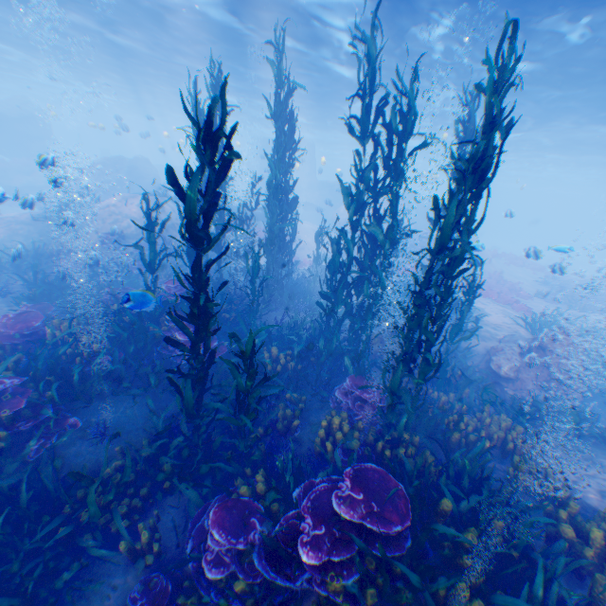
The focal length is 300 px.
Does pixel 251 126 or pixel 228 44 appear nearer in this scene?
pixel 228 44

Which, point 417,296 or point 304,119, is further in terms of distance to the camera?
point 304,119

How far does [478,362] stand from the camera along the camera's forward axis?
12.1 metres

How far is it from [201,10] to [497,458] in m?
21.8

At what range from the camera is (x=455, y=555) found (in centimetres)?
416

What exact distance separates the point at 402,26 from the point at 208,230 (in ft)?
53.3

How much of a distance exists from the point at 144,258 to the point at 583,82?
79.2ft

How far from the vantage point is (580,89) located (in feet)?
57.5

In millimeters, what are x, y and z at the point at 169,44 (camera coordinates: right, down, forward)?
(-8569, -16680, 19516)

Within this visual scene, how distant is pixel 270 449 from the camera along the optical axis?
6.59m

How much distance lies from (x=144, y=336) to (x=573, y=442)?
10969mm

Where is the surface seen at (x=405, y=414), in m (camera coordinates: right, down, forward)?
(1.98, 2.14, 5.83)

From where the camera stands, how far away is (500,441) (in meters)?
7.16

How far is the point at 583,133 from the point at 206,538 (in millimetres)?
37156

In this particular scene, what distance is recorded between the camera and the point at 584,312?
20203 mm

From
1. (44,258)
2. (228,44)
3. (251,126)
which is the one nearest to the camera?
(44,258)

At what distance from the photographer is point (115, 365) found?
6.64 m

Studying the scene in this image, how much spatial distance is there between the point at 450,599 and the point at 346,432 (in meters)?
2.83

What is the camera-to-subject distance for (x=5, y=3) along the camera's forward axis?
56.4 feet

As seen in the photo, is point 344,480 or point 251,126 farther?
point 251,126

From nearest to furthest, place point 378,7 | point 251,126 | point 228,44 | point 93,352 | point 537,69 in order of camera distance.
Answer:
1. point 378,7
2. point 93,352
3. point 537,69
4. point 228,44
5. point 251,126

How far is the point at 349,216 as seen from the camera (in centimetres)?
718

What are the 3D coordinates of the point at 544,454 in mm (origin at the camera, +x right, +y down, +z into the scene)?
(5664, 3558, 7094)
